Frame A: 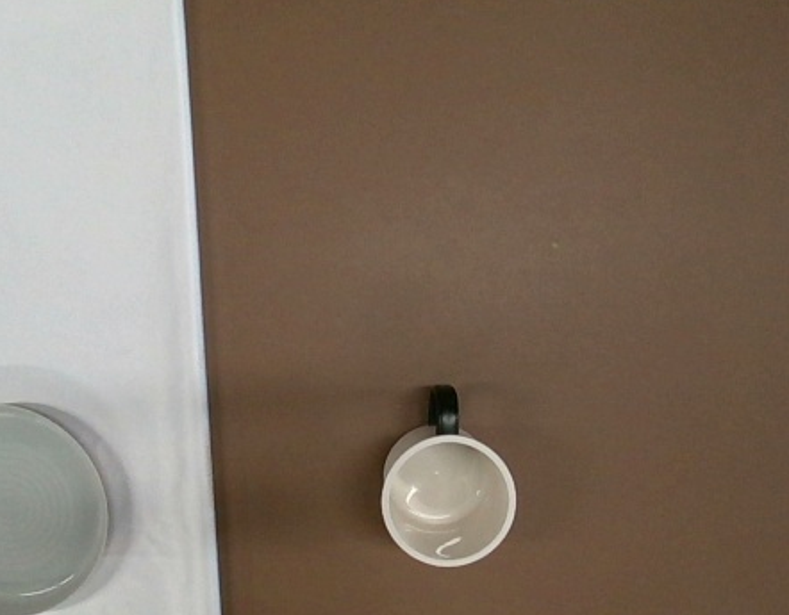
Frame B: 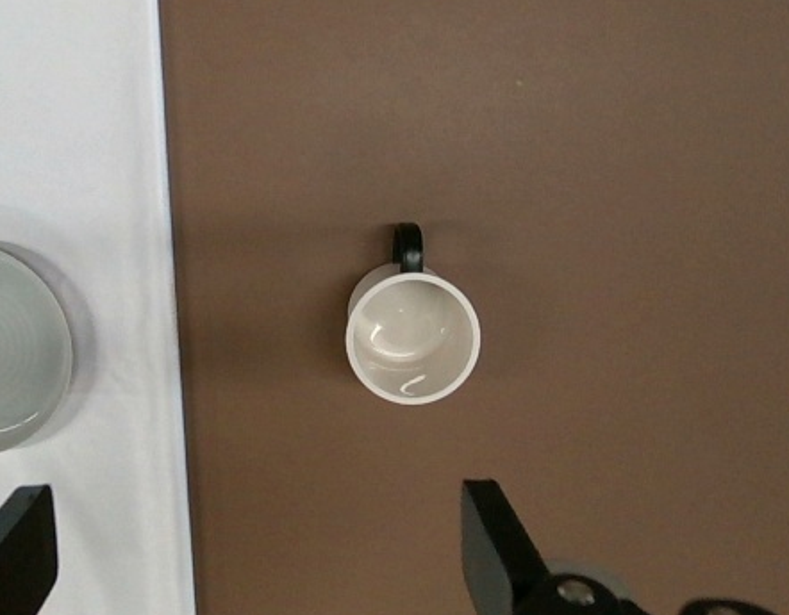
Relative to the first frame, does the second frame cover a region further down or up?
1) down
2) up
1
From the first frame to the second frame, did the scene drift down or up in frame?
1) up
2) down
1
